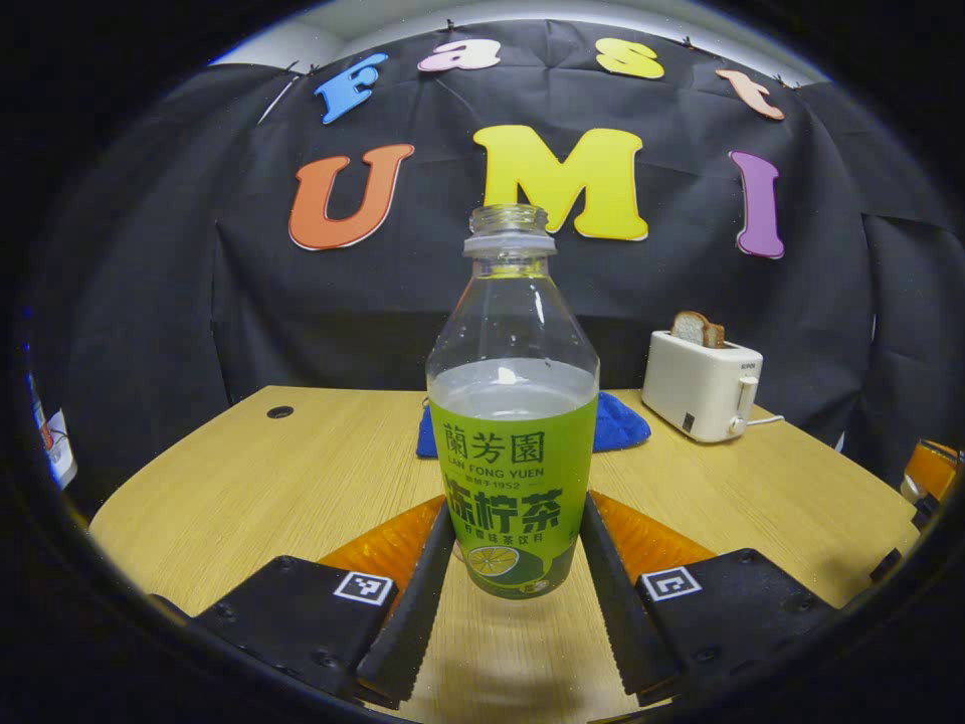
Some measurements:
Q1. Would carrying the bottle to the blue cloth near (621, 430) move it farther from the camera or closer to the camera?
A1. Farther.

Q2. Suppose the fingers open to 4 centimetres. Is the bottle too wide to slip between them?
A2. Yes.

